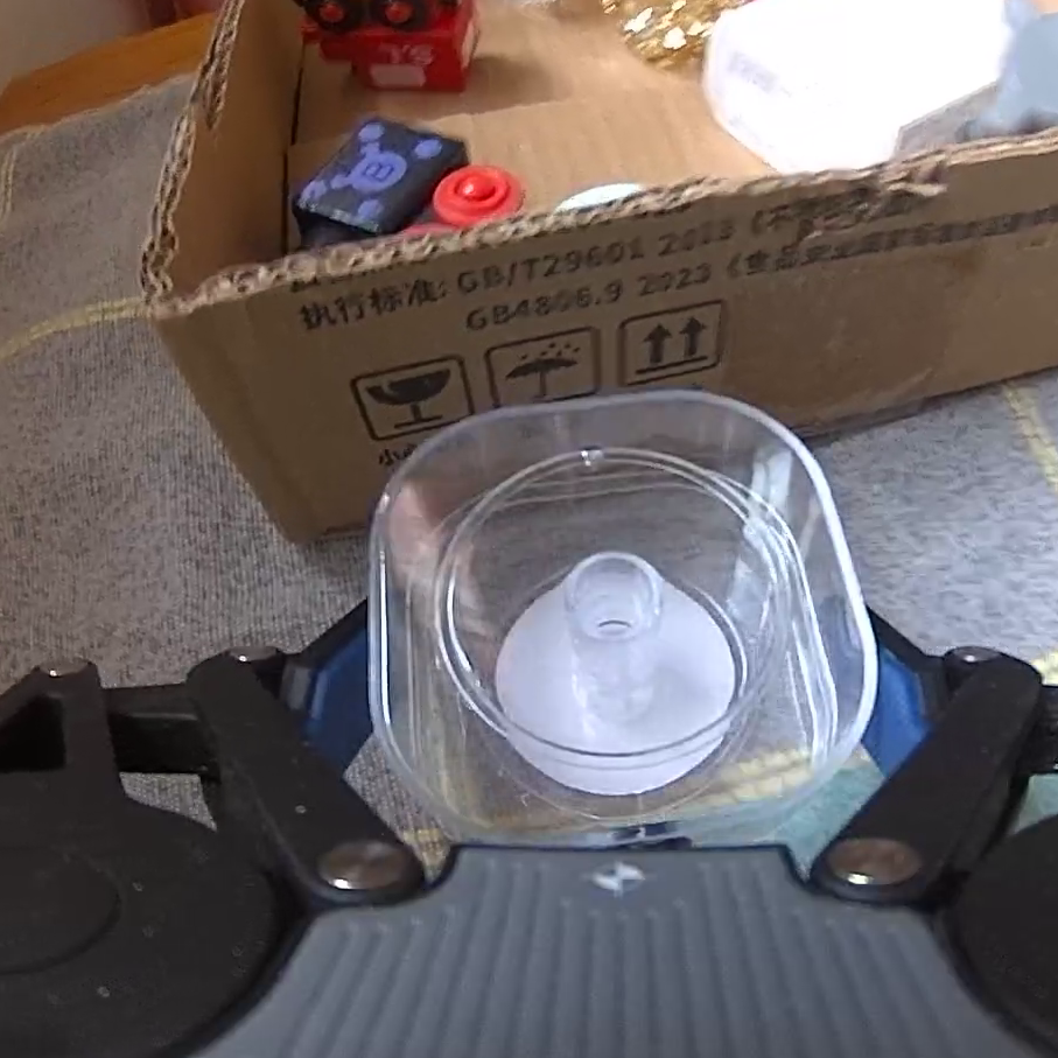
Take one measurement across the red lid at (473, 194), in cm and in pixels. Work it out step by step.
Actual size ≈ 2.0 cm
Endpoints: (433, 207), (518, 181)
Size in pixels = √((518 - 433)² + (207 - 181)²) = 89 px
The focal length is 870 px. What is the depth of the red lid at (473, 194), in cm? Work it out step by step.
Distance = focal length × actual size / size in pixels = 870 × 2.0 / 89 = 19.6 cm
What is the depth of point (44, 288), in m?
0.23
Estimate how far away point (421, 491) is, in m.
0.14
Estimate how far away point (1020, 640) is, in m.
0.17
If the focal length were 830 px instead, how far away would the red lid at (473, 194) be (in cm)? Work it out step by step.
Distance = focal length × actual size / size in pixels = 830 × 2.0 / 89 = 18.7 cm
